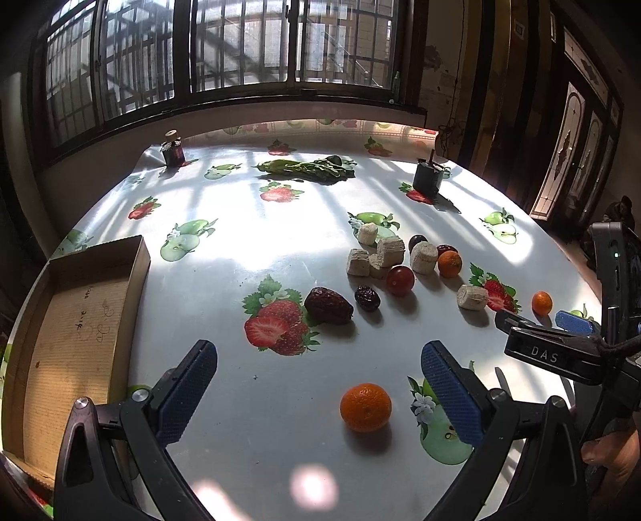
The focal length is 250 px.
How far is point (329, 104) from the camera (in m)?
1.059
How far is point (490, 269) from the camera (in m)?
0.287
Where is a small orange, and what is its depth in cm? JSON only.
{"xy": [365, 407], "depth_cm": 13.9}
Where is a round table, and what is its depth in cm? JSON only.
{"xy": [281, 249], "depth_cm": 29.3}
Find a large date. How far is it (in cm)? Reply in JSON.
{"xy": [329, 305], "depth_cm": 21.1}
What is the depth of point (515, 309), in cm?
23.5
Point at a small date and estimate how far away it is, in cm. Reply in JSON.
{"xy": [367, 297], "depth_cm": 22.6}
